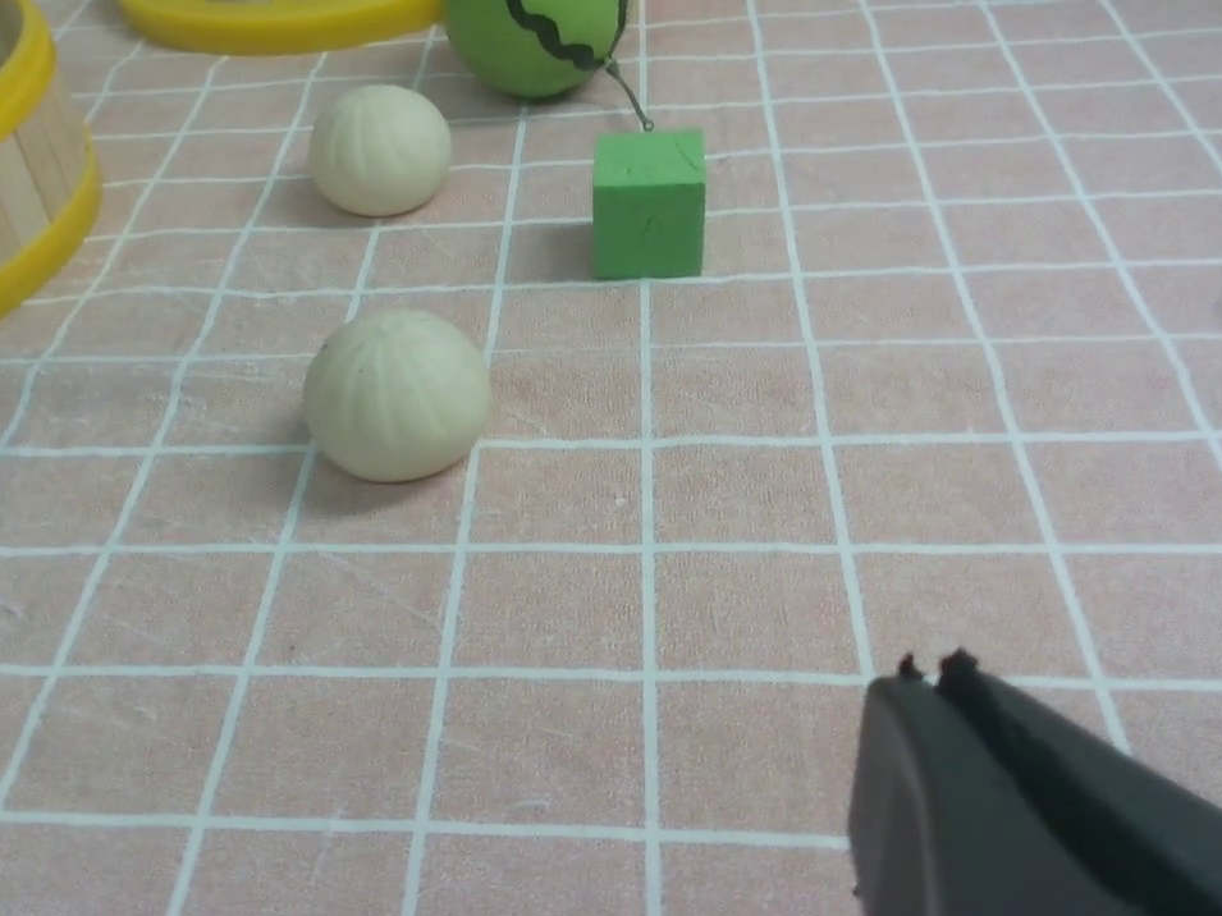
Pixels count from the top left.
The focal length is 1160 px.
What would you say the width of the green cube at (651, 161) is? Tell me briefly.
It's about 3.6 cm across.
Which is farther from the spot the photo was taken from, the green cube at (651, 161) or the green ball at (527, 68)? Tell me briefly.
I think the green ball.
